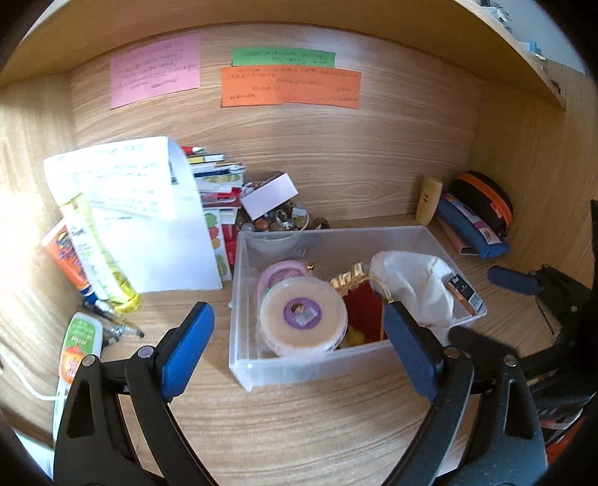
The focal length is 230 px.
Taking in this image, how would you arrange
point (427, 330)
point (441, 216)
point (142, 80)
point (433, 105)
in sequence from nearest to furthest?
1. point (427, 330)
2. point (142, 80)
3. point (433, 105)
4. point (441, 216)

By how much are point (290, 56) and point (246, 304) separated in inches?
12.78

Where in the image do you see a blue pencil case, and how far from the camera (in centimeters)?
[471, 232], 32.7 centimeters

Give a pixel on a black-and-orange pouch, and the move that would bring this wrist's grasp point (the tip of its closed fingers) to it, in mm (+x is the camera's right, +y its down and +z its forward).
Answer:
[482,198], offset (355, -118, 201)

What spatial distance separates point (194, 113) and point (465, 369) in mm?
369

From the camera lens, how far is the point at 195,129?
0.277 m

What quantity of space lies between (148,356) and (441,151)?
20.88 inches

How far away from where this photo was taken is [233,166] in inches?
9.98

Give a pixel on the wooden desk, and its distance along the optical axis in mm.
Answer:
[299,430], 157 mm

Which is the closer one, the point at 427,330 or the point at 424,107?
the point at 427,330

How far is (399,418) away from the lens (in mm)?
160

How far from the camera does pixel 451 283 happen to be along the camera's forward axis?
191mm

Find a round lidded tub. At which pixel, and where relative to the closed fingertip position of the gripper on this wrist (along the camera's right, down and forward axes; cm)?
(302, 322), offset (0.3, 2.4, 2.9)

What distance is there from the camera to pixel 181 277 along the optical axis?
0.270 m

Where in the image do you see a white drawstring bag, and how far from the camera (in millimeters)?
(411, 280), 198 millimeters

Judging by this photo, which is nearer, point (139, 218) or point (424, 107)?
point (139, 218)

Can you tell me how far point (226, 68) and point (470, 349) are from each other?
385 mm

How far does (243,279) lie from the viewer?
23.3 centimetres

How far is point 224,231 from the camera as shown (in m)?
0.269

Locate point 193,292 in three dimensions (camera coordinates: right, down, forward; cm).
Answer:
(-14.2, 6.9, 28.2)

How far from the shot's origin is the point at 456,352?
0.063 meters

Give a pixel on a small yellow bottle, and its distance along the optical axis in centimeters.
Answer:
(429, 200), 39.6 centimeters

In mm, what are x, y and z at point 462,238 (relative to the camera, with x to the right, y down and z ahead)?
(310, -7, 355)
